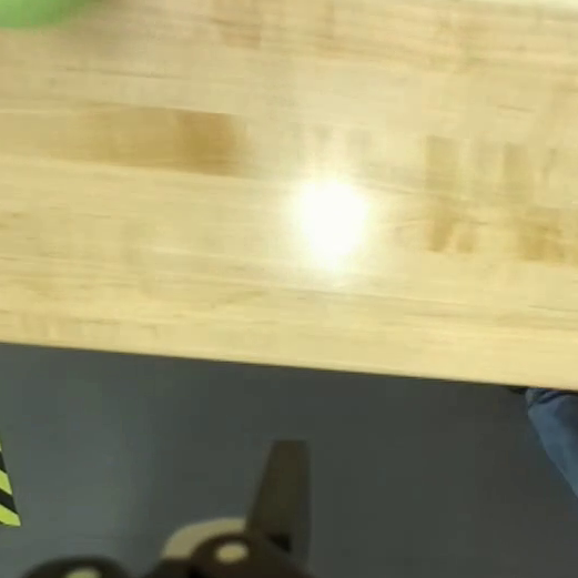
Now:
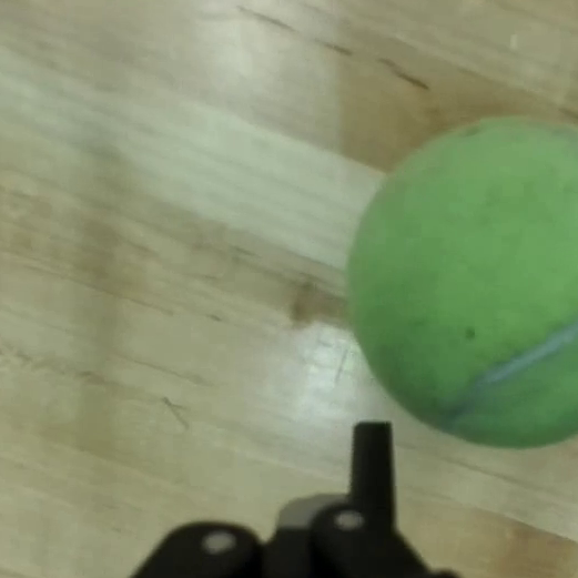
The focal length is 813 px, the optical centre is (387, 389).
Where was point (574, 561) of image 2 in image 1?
[228, 139]
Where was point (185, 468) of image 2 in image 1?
out of view
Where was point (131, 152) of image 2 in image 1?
out of view
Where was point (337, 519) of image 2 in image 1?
on the gripper
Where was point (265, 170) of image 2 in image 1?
out of view
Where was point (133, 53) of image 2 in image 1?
out of view
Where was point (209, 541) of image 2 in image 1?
on the gripper
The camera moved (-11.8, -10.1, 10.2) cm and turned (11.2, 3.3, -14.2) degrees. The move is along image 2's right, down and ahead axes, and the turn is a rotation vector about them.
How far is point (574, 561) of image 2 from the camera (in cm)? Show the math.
Match in image 1: (228, 139)
Lens distortion: small
With the camera's turn undone = (228, 139) rotated by (-11.2, -3.3, 14.2) degrees = (232, 266)
Shift in x = 232 - 574 = -342 px
Pixels from centre = 232 - 387 = -155 px
Depth = (focal length · move right - pixels from centre · move ahead) / shift = (813 · (-11.8) - (-155) · 10.2) / (-342) = (-9593.4 - (-1581)) / (-342) = -8012.4 / (-342) = 23.4 cm
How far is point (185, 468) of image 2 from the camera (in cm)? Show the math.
Match in image 1: out of view, so can't triangulate
Depth ≈ 23.1 cm
